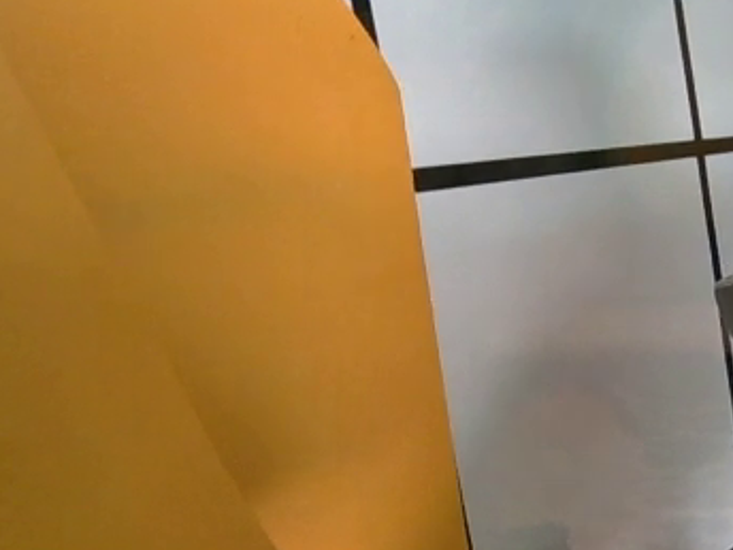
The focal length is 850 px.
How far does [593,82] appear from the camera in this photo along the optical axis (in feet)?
0.569

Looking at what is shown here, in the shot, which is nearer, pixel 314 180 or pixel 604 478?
pixel 314 180

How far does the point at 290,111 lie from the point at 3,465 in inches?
2.36

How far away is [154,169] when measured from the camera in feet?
0.364

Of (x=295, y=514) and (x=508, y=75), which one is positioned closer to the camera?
(x=295, y=514)

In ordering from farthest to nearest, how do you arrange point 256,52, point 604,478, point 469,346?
point 604,478, point 469,346, point 256,52

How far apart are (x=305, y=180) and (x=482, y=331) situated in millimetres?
43

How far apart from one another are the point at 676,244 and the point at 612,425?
48 millimetres

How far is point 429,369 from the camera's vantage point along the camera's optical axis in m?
0.137

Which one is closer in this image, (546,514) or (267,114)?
(267,114)

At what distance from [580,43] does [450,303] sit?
0.067 meters

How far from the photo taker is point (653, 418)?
177 millimetres

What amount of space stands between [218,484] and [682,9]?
158mm

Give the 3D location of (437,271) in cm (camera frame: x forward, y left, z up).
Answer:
(14.0, -1.2, 0.0)

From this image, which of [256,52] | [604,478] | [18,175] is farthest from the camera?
[604,478]

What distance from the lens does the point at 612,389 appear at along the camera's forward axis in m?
0.168

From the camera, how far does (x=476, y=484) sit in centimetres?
14.1

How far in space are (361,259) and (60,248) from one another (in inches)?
1.73

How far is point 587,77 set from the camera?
0.172m

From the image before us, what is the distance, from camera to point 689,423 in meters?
0.187

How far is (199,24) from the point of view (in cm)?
11.7

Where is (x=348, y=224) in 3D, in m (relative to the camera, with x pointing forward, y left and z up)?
(0.129, 0.002, 0.007)

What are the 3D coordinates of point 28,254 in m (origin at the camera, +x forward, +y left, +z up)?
(0.100, 0.038, 0.002)
